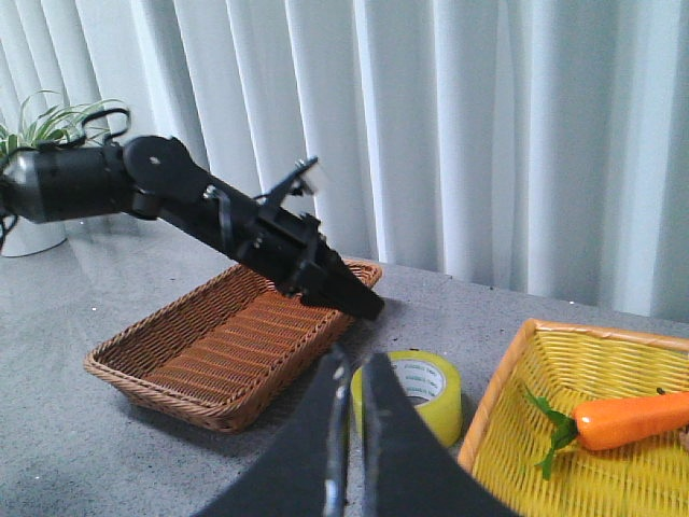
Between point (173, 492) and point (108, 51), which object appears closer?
point (173, 492)

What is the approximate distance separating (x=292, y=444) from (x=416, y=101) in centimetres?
77.1

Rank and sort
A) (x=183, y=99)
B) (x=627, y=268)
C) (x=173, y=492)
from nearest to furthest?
(x=173, y=492), (x=627, y=268), (x=183, y=99)

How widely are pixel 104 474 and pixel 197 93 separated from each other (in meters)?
0.734

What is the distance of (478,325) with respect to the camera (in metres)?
0.702

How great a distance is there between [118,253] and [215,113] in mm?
384

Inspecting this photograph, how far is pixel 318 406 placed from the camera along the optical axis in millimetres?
89

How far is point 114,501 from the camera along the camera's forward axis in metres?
0.498

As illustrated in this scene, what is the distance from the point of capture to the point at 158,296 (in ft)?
3.013

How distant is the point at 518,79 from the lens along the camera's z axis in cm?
70.1

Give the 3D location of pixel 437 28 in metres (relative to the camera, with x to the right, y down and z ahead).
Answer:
(0.120, -0.295, 0.715)

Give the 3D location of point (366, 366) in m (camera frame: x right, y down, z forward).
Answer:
(0.003, 0.023, 0.103)

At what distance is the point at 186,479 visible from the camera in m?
0.513

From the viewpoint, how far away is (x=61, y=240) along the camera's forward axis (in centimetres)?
128.3

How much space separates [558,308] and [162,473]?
0.526 meters

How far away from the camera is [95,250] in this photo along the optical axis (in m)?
1.202

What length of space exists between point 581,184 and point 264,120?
55.1 cm

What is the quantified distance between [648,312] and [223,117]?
0.801 metres

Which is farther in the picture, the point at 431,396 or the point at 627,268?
the point at 627,268

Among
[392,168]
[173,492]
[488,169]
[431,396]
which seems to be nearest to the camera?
[173,492]

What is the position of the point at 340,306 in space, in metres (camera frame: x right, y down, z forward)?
(-0.007, 0.054, 0.479)

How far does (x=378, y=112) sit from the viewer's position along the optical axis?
0.817m

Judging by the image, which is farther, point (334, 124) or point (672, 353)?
point (334, 124)
